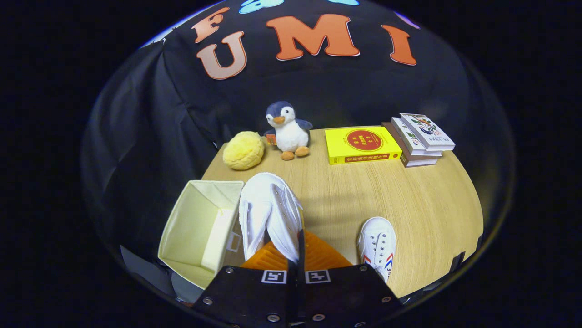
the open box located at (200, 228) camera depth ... 33 cm
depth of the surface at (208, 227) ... 36 cm
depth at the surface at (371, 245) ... 24 cm
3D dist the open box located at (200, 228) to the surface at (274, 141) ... 43 cm
